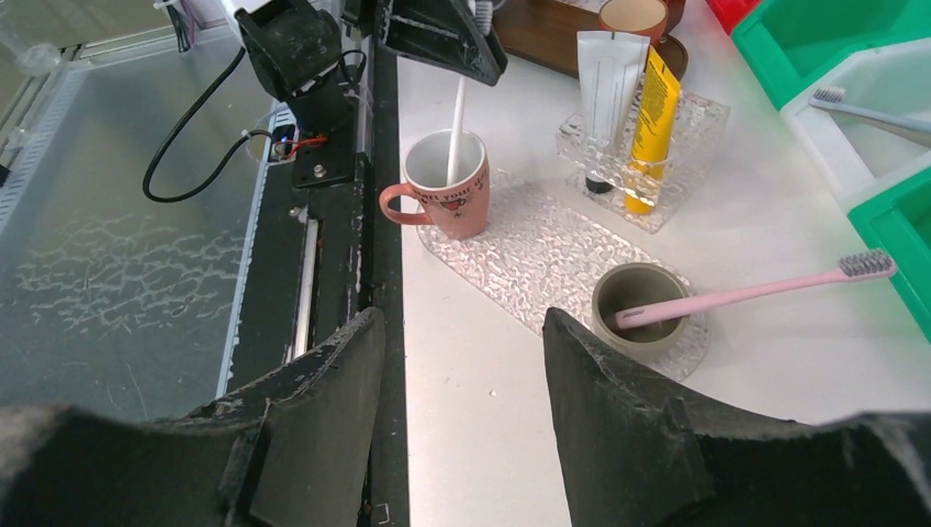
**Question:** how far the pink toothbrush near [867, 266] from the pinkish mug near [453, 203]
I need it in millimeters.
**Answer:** 264

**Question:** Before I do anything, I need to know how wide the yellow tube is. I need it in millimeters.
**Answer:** 27

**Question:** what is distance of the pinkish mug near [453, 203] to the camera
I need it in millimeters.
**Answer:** 384

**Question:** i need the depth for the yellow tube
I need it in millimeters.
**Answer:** 319

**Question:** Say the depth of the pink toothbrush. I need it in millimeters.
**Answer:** 234

